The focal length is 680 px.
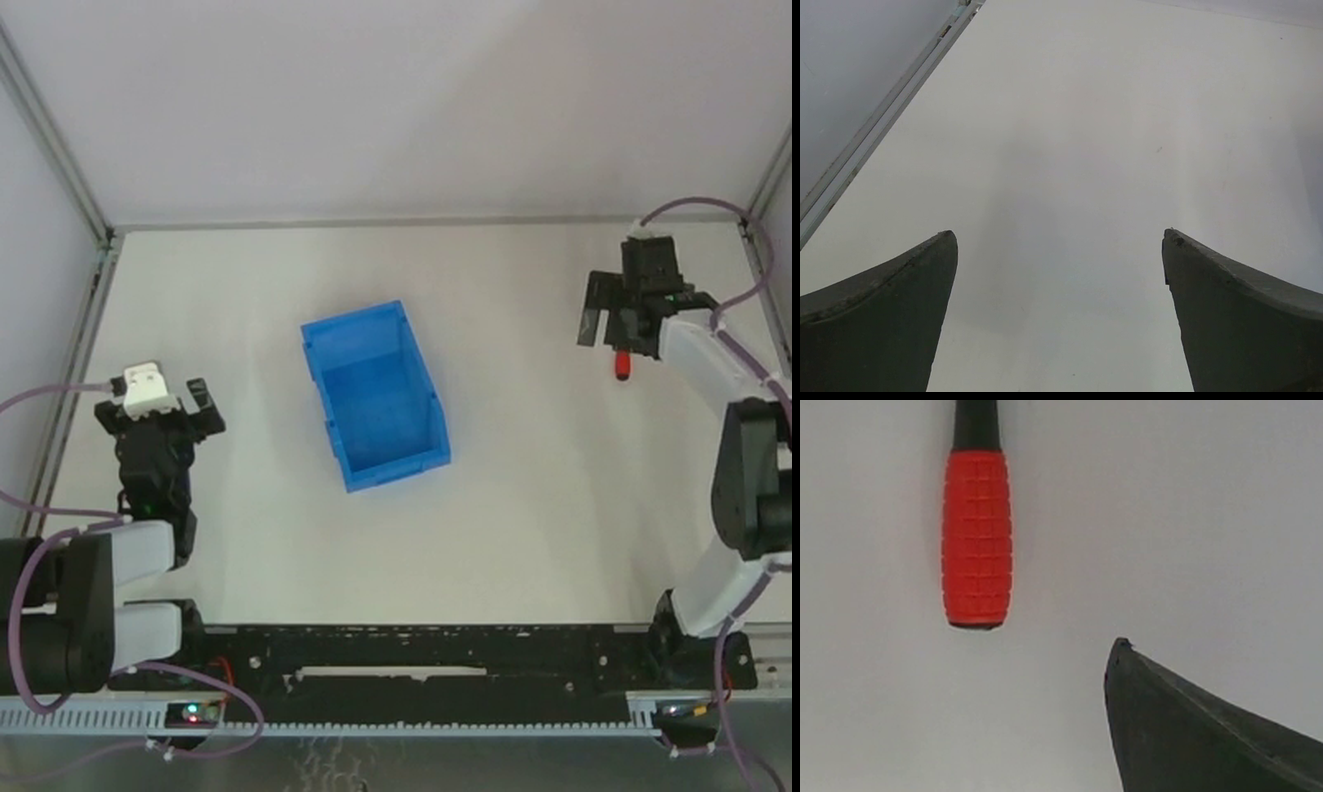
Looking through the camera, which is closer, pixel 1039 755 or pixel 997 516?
pixel 997 516

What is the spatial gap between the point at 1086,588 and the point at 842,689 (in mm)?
93

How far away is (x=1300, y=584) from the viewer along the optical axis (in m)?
0.259

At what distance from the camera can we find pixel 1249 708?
0.265 m

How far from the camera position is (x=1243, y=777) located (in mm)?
93

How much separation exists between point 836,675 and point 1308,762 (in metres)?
0.177

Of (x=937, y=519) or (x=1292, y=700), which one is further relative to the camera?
(x=1292, y=700)

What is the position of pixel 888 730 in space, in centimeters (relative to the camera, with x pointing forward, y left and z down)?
(23.9, 6.3, 4.9)

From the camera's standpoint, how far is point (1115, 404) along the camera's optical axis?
23.4 centimetres

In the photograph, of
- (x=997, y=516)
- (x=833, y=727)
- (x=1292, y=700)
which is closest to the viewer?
(x=997, y=516)

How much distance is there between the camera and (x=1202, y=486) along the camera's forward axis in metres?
0.246

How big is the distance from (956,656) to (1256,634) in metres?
0.107

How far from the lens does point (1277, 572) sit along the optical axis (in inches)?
10.11

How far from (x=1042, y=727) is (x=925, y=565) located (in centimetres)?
7.3

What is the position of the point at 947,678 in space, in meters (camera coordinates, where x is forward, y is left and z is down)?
(0.240, 0.041, 0.030)

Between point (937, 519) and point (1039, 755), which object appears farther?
point (1039, 755)

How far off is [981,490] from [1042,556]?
3.8 centimetres

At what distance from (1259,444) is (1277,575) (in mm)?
46

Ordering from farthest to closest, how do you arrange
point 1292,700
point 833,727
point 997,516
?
point 1292,700, point 833,727, point 997,516

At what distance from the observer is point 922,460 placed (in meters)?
0.224

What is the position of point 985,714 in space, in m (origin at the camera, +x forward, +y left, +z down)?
(0.245, 0.028, 0.043)

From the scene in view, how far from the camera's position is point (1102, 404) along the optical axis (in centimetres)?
23.3

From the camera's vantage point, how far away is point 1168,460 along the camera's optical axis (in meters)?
0.241
